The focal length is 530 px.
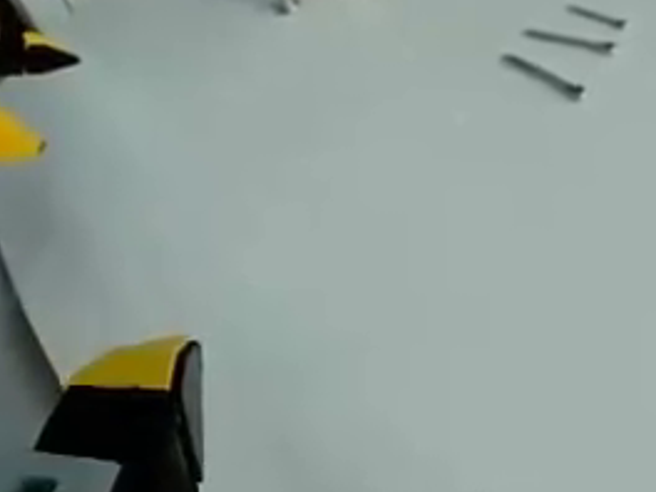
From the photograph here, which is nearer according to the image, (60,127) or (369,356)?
(369,356)

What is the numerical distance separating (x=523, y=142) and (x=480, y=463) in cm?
14.3

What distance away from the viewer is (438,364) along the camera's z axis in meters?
0.191

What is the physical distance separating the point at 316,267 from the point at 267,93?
13.5cm

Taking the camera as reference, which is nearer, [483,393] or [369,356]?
[483,393]

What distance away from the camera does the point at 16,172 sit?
0.391 metres

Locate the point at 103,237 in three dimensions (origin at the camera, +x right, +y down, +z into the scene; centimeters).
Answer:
(-13.7, 0.2, 30.1)

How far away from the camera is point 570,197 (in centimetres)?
20.3

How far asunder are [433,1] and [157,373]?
0.990ft

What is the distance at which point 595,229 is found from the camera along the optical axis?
0.627 ft

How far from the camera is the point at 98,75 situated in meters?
0.424

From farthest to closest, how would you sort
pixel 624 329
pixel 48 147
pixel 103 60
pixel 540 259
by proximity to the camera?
pixel 103 60 → pixel 48 147 → pixel 540 259 → pixel 624 329

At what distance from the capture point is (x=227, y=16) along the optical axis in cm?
39.5

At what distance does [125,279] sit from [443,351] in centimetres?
17.5

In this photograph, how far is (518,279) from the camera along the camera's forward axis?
0.639 feet

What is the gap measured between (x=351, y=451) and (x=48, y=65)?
326 millimetres

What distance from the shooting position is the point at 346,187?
25.2cm

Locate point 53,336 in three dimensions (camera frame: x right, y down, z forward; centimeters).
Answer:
(-16.1, 6.1, 27.5)

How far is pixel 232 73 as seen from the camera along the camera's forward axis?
1.126 ft

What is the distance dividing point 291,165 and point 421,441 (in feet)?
0.510

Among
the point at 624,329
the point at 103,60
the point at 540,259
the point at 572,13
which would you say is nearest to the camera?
the point at 624,329

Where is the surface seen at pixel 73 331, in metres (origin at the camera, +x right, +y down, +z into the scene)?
(-0.144, 0.055, 0.270)
